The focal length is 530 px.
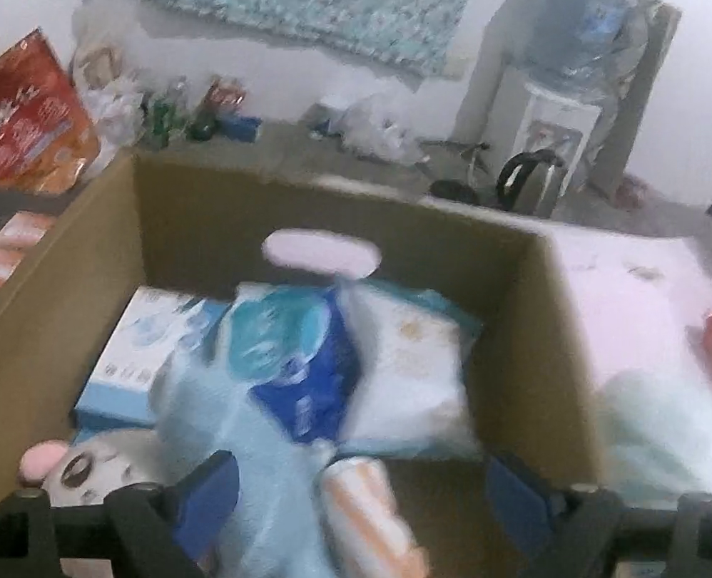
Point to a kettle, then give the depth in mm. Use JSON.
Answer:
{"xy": [529, 179], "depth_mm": 1443}

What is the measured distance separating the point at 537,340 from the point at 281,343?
147mm

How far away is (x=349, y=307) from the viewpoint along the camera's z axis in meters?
0.321

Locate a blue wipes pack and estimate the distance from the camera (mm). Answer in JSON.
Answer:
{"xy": [299, 364], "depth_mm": 288}

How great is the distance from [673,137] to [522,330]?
188.2 centimetres

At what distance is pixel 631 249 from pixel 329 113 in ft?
4.095

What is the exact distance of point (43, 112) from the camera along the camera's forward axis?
1074 mm

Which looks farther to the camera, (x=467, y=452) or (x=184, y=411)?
(x=467, y=452)

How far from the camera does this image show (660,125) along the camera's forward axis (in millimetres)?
1675

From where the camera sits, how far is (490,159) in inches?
65.27

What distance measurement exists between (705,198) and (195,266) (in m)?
2.219

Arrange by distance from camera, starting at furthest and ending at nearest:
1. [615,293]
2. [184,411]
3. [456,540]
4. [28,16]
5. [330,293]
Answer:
[28,16], [615,293], [330,293], [456,540], [184,411]

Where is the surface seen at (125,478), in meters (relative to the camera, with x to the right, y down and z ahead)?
(-0.097, 0.078, 0.196)

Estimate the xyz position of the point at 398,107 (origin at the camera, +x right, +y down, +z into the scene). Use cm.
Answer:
(14.0, -61.1, 169.6)

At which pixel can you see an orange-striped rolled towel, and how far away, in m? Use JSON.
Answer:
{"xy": [369, 521], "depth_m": 0.228}

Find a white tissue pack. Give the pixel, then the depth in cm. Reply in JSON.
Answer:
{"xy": [415, 378], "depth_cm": 27.9}

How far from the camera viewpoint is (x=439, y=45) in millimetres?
1541

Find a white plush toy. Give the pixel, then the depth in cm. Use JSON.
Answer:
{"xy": [85, 467], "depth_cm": 20.0}

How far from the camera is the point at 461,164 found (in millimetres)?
1688

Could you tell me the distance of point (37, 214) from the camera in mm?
507

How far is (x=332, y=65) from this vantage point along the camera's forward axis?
1588mm

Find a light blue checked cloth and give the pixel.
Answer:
(264, 492)

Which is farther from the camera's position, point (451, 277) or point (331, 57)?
point (331, 57)
